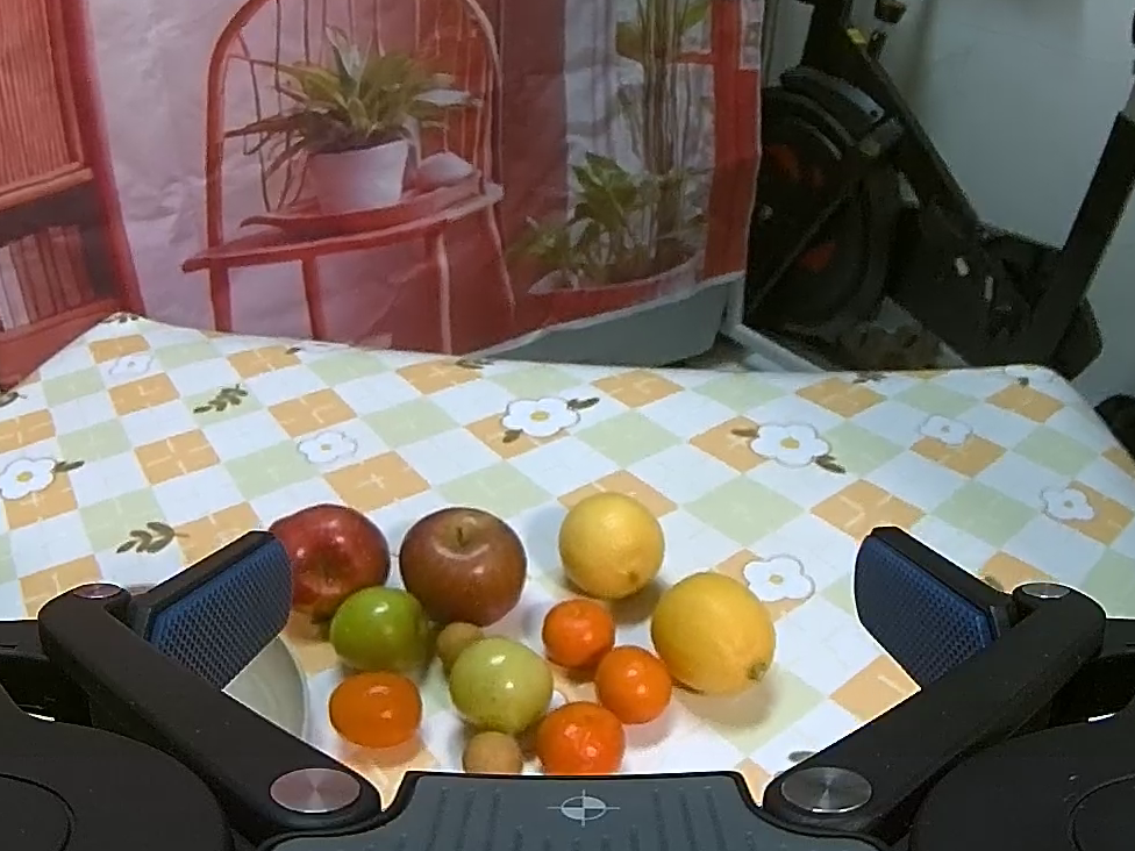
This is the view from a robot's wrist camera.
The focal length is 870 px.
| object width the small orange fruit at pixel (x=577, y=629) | 0.036 m |
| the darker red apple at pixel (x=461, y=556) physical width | 0.064 m |
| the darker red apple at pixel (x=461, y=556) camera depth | 0.425 m |
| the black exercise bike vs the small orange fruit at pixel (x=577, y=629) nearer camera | The small orange fruit |
